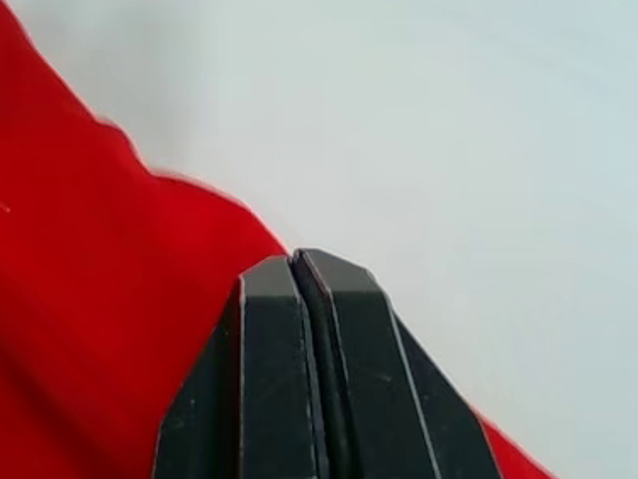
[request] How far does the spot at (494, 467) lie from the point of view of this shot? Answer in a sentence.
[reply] The distance from the camera to the spot at (494, 467) is 61 mm.
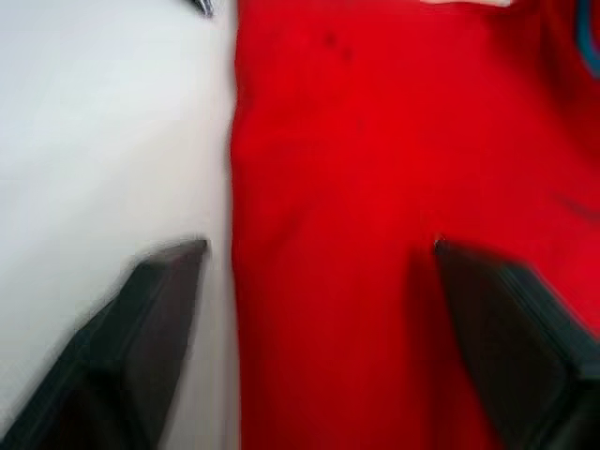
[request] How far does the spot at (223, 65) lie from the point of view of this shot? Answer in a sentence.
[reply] The distance from the camera to the spot at (223, 65) is 161 mm.
